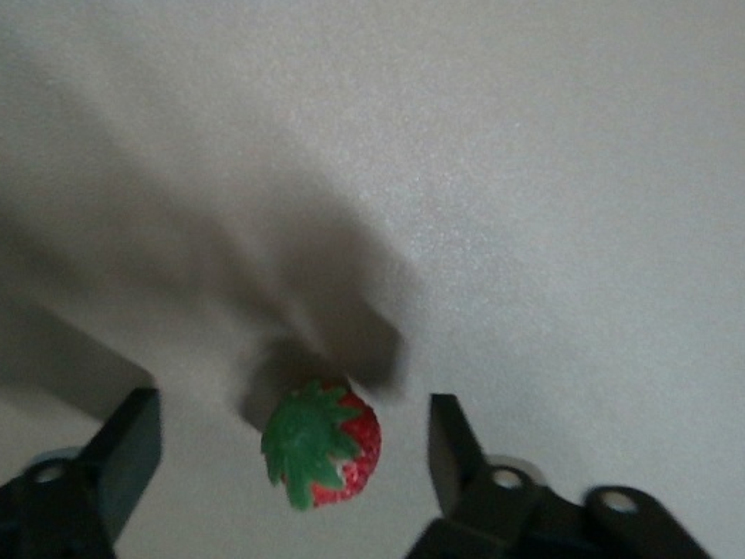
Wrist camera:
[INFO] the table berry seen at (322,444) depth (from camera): 13 centimeters
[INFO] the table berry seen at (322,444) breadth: 3 centimeters
